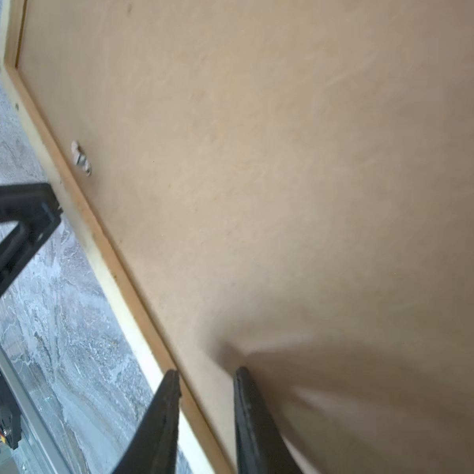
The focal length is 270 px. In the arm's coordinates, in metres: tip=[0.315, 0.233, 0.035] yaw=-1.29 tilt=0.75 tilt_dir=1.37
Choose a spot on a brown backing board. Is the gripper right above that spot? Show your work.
Brown backing board: pixel (344, 191)
Where the gripper would land: (226, 364)
Offset right in the picture ≈ 0.039 m
Offset up in the picture ≈ 0.063 m
Picture right, in the arm's axes = (cos(yaw), sin(yaw)) = (cos(-1.29), sin(-1.29)) = (0.277, -0.961)
Picture up, in the arm's axes = (-sin(yaw), cos(yaw)) = (0.961, 0.277)
Move = offset right × picture right + offset up × picture up = 0.039 × (0.277, -0.961) + 0.063 × (0.961, 0.277) = (0.071, -0.020) m
New position = tip + move = (0.315, 0.233) + (0.071, -0.020) = (0.386, 0.213) m
Length of the move = √(0.071² + (-0.020)²) = 0.074 m
Lined up (within 0.02 m)? 0.074 ≥ 0.02, so no
